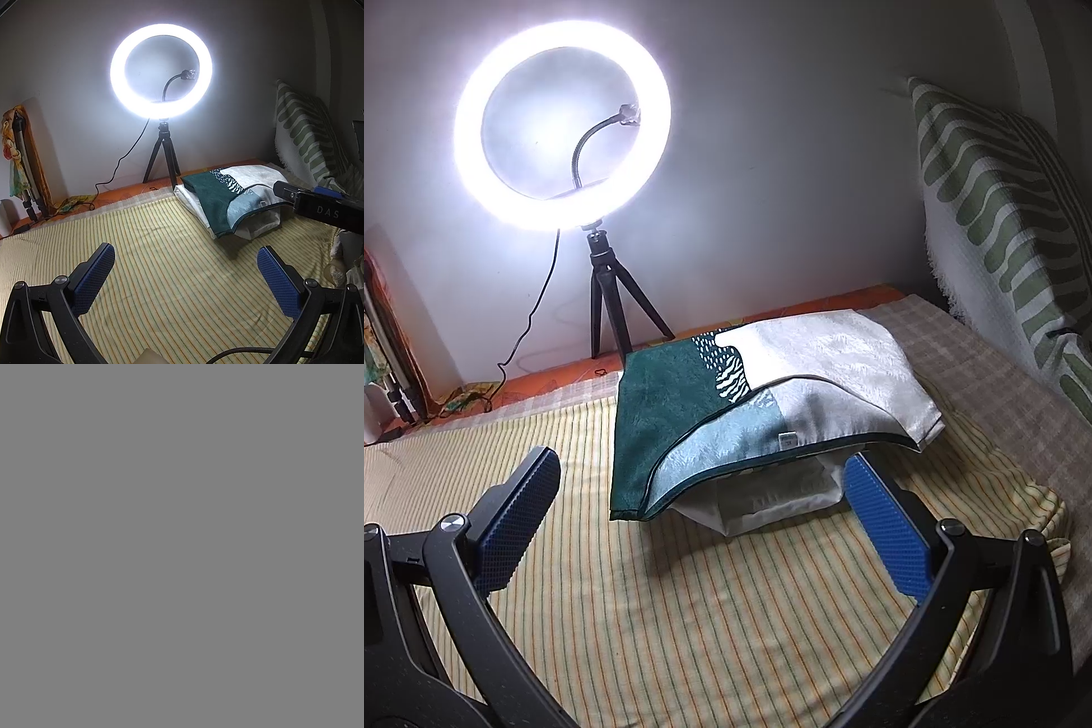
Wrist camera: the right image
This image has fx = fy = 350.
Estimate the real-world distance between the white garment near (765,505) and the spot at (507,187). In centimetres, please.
43.3
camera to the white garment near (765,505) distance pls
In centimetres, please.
26.4
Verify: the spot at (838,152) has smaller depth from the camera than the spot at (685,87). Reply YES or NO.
NO
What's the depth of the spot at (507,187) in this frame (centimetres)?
30.4
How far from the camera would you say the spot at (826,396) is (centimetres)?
28.0
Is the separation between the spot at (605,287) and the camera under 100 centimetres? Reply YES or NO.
YES
